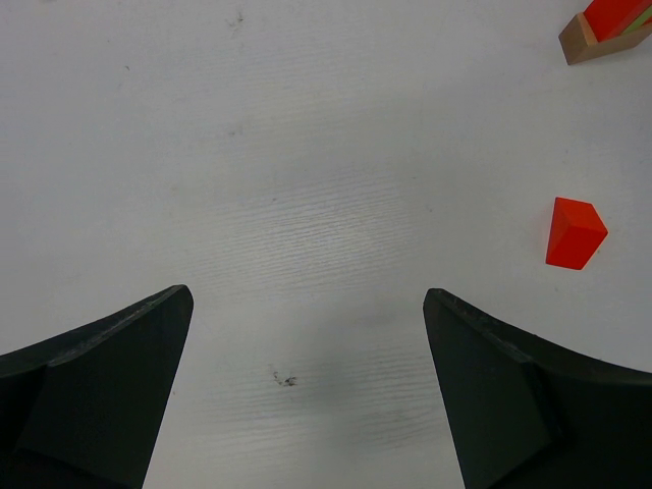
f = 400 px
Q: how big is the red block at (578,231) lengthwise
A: At its longest, the red block at (578,231) measures roughly 4.7 cm.
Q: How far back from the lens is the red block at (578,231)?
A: The distance from the camera to the red block at (578,231) is 25.4 cm.
